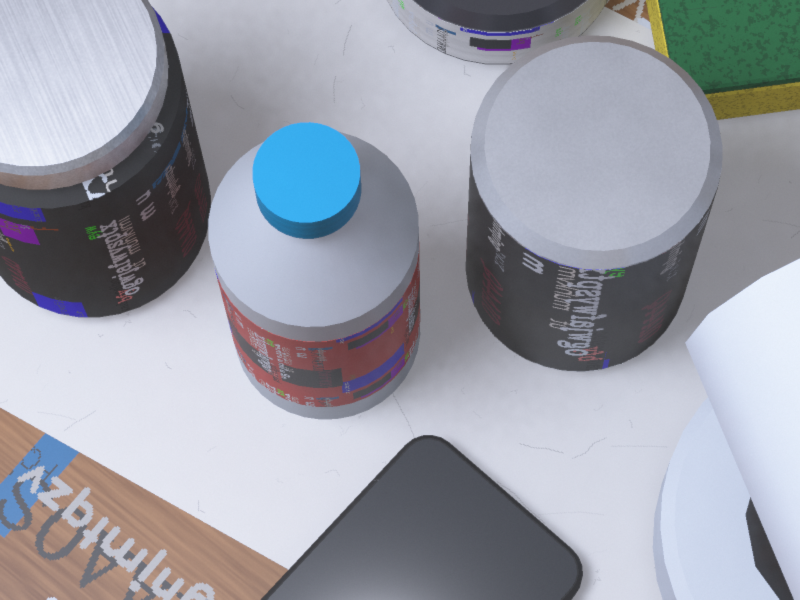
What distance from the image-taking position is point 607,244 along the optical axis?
2.237 ft

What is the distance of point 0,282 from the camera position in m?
0.797

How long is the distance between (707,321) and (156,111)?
0.172 metres

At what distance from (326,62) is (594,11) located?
94 millimetres

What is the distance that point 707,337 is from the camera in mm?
648

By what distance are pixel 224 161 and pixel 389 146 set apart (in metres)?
0.057

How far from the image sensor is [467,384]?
78.4 centimetres

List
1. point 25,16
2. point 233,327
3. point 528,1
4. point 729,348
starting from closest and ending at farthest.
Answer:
1. point 729,348
2. point 25,16
3. point 233,327
4. point 528,1

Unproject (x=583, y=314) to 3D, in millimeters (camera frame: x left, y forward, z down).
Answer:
(-56, 724, 4)

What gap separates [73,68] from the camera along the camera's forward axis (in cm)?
68.3

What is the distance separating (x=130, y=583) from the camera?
2.507ft

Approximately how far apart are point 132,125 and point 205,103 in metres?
0.141

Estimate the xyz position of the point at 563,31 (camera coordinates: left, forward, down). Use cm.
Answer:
(-5.6, 80.5, -9.1)

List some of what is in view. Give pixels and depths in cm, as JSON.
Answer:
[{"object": "can", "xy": [588, 200], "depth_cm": 68.6}]

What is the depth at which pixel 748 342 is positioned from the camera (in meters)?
0.633

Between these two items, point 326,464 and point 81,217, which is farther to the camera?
point 326,464

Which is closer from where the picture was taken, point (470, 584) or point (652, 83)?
point (652, 83)

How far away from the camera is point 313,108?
2.678 feet
